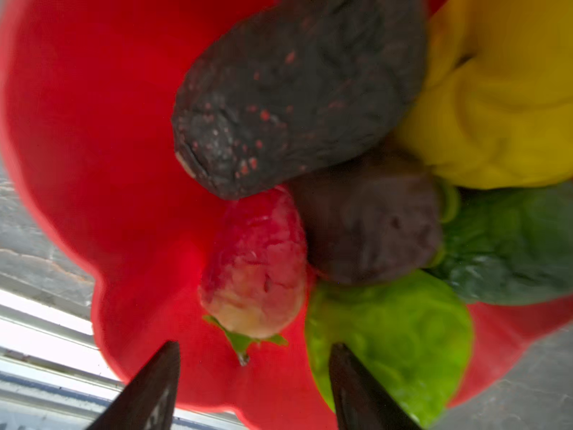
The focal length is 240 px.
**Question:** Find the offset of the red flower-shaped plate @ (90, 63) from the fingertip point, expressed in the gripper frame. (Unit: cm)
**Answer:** 4.4 cm to the left, 9.3 cm up and 1.6 cm forward to get there.

